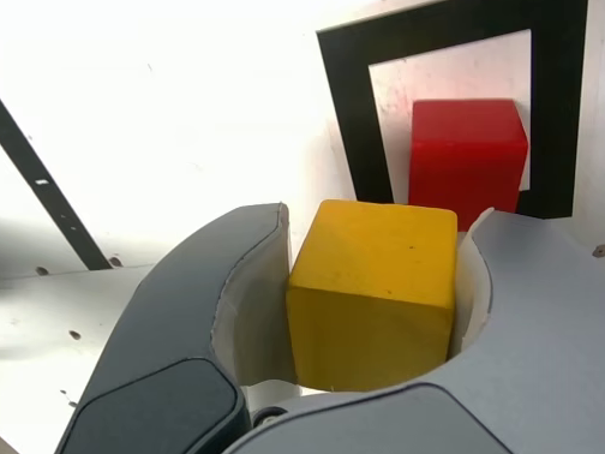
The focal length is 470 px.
Between the spot at pixel x=214, y=145 and the red cube at pixel x=467, y=159, the lens is nearest to the red cube at pixel x=467, y=159.
The direct distance between the spot at pixel x=316, y=78 and the red cube at pixel x=467, y=159 works out to 0.07 metres.
From the spot at pixel x=151, y=66 to the spot at pixel x=521, y=42 it is 0.16 metres.
In camera coordinates, the spot at pixel x=136, y=40 has a depth of 0.21 metres.
Seen from the camera, of the spot at pixel x=316, y=78 and the spot at pixel x=576, y=424 the further one is the spot at pixel x=316, y=78.
From the lens, the spot at pixel x=151, y=66 is about 0.22 metres away.
In the comparison between the spot at pixel x=282, y=165 and the spot at pixel x=521, y=42, the closer to the camera is the spot at pixel x=521, y=42.
Going straight from the spot at pixel x=214, y=145 to the spot at pixel x=136, y=40 covers 0.06 metres.
